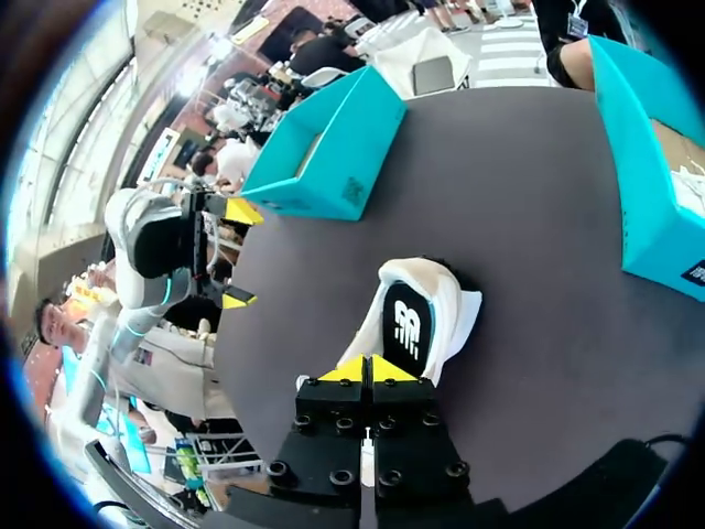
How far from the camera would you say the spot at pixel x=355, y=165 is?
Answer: It's roughly 36.6 centimetres from the lens.
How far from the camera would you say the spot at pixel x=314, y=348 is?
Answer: It's roughly 39.2 centimetres from the lens.
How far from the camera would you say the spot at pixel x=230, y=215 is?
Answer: It's roughly 19.5 centimetres from the lens.
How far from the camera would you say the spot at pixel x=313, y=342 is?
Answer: It's roughly 39.9 centimetres from the lens.
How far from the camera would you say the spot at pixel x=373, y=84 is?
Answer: It's roughly 33.9 centimetres from the lens.
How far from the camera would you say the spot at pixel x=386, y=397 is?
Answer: It's roughly 7.5 centimetres from the lens.
